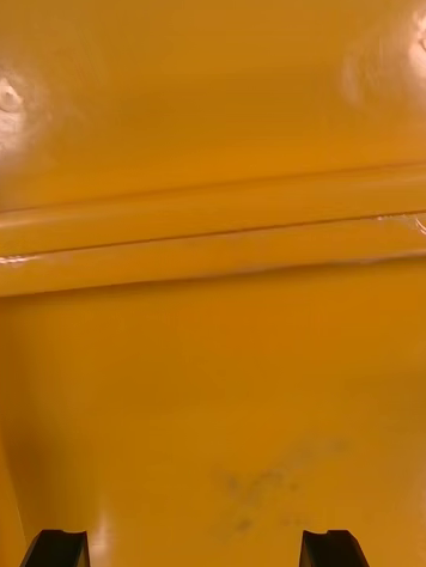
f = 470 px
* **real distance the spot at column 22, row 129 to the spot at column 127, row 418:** 16.2 cm
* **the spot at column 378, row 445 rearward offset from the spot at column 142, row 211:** 8.3 cm
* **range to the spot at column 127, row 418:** 26.2 cm
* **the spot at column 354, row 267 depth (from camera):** 24.7 cm
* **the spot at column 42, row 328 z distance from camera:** 25.4 cm
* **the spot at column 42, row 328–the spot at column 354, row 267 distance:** 17.0 cm
